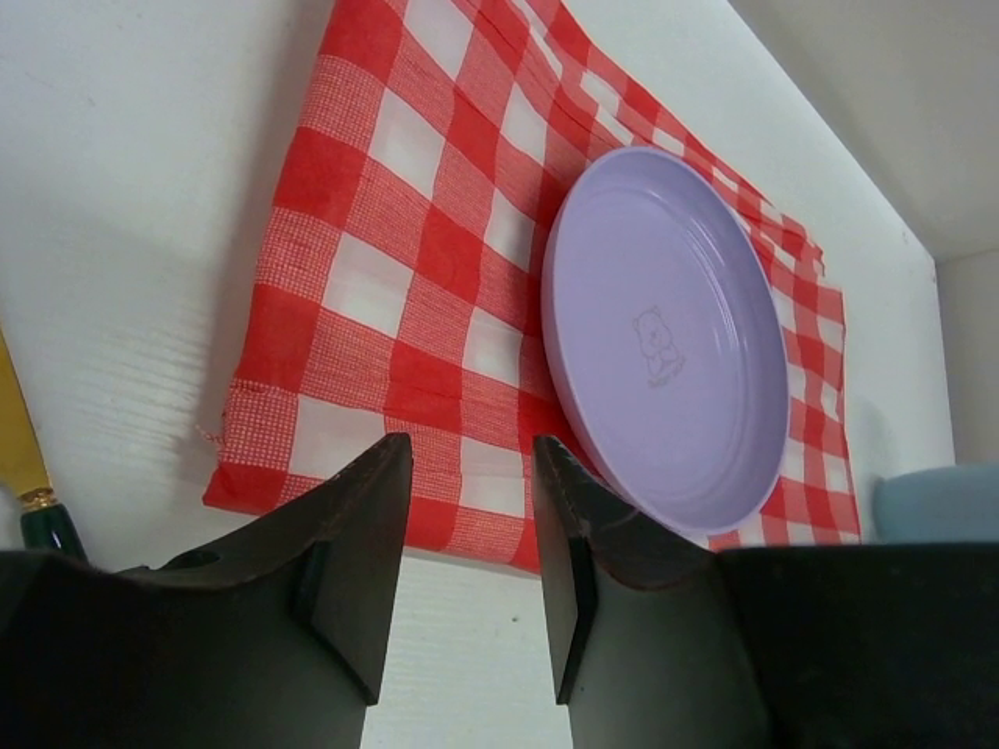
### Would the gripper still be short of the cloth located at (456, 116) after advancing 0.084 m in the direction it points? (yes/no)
Yes

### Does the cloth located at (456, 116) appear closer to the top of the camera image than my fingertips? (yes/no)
Yes

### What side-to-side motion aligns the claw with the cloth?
Left 0.012 m

